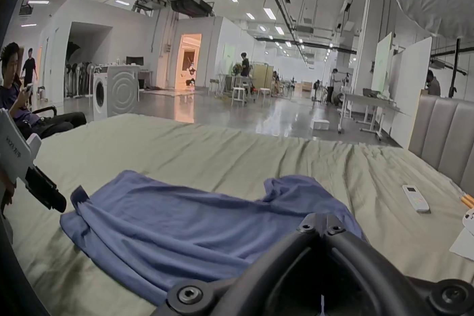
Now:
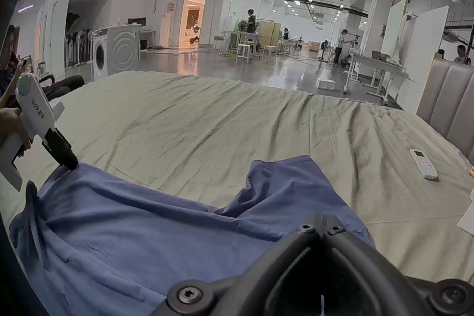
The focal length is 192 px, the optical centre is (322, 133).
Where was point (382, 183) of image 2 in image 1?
[377, 222]
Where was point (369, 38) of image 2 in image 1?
[359, 75]
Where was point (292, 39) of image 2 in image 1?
[285, 80]
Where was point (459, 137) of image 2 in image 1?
[450, 166]
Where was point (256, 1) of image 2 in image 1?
[249, 43]
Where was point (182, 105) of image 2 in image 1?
[187, 154]
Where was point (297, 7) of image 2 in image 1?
[288, 49]
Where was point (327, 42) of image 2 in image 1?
[319, 82]
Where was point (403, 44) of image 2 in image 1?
[392, 78]
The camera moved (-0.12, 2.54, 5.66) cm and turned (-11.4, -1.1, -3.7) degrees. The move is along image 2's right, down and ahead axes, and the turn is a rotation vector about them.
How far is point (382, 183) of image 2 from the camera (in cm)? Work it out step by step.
Match in image 1: (377, 222)
Lens distortion: too large to triangulate
Depth by eye: about 39.7 cm
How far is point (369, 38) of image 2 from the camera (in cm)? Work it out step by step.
Match in image 1: (359, 75)
Lens distortion: too large to triangulate
Depth by eye: about 519.3 cm
